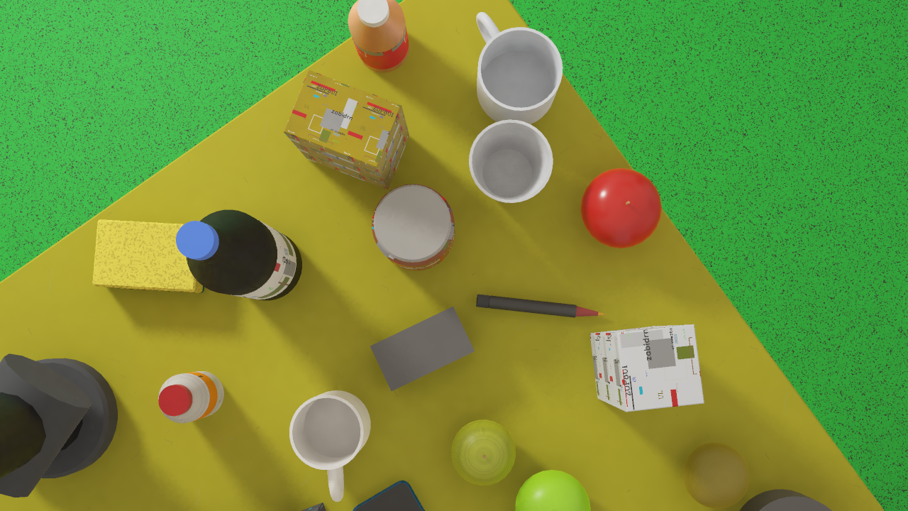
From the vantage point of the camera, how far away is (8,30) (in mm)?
1932

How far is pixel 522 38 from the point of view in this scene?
3.505ft

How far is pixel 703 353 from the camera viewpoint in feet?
3.59

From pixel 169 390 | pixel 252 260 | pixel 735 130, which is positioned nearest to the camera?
pixel 252 260

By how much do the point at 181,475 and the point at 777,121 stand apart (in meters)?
1.31

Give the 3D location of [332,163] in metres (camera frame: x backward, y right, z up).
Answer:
(-1.064, -0.126, 0.095)

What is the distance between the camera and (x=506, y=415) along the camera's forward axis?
1090 millimetres

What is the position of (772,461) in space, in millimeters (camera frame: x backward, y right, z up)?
(-1085, 337, -218)

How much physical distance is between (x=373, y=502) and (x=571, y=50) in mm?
1107

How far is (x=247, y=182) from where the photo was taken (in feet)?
3.65

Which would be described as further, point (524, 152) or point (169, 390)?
point (524, 152)

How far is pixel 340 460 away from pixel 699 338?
1.315ft

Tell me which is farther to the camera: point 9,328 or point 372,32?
point 9,328

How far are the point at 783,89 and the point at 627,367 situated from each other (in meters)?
1.19

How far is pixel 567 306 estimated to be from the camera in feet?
3.56

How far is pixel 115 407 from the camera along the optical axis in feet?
3.56

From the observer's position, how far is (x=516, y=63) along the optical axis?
111.5cm
